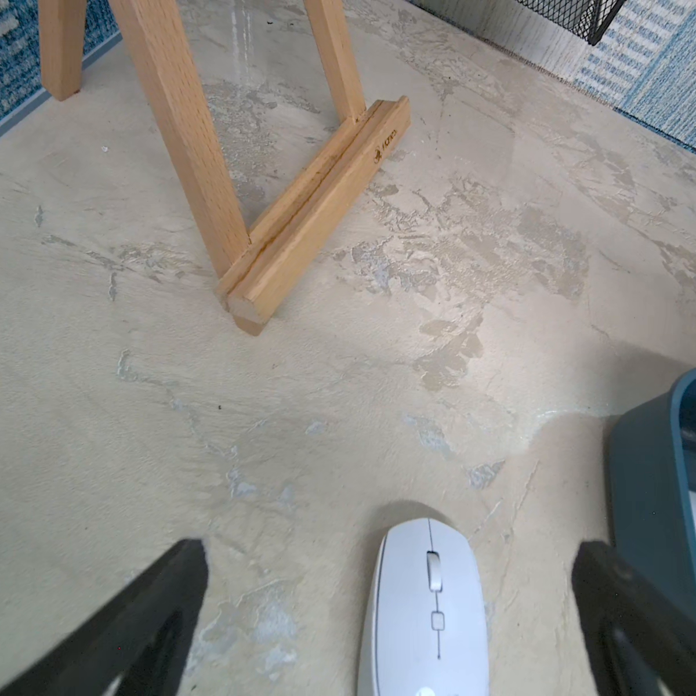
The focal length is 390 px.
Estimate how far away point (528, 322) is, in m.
0.298
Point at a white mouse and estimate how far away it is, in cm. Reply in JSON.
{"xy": [422, 656], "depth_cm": 16.7}
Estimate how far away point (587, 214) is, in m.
0.373
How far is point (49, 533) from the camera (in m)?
0.173
